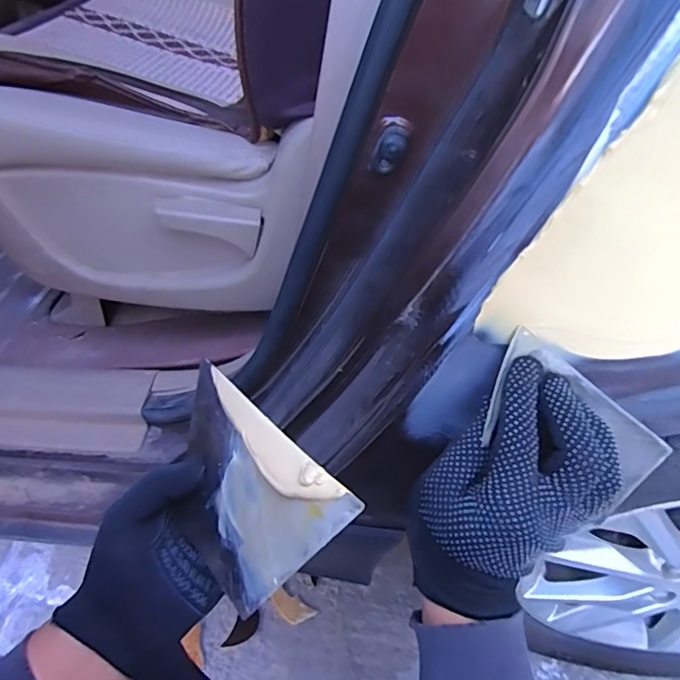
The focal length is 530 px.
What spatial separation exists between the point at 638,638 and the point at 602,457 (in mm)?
616

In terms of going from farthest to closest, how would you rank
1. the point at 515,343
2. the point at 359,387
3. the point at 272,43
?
the point at 272,43, the point at 359,387, the point at 515,343

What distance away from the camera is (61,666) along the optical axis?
327mm

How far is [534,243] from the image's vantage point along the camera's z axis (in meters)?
0.288

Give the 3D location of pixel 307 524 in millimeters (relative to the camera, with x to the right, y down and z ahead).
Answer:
(-18, 101, 290)

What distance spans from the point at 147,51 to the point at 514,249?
0.666 m

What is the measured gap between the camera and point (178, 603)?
34.9 centimetres

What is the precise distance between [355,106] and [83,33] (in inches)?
23.77

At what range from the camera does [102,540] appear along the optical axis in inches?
13.60

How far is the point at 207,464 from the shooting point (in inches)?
14.18

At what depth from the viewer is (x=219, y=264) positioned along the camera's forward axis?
2.067ft

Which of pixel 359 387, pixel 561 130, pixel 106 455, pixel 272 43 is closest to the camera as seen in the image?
pixel 561 130

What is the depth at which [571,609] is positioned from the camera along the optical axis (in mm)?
717

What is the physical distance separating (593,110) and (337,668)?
2.807 ft

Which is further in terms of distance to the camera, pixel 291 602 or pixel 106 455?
pixel 291 602

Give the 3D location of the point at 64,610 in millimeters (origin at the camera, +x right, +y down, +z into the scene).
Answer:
(-179, 176, 346)

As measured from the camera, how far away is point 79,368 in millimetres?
725

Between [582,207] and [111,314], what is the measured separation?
29.12 inches

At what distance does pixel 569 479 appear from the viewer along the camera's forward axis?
1.061 ft

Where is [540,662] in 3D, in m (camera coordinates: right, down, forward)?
(0.303, 0.488, 0.804)

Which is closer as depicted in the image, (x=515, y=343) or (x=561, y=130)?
(x=561, y=130)

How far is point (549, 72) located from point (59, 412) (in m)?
0.638

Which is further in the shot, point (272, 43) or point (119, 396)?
point (119, 396)
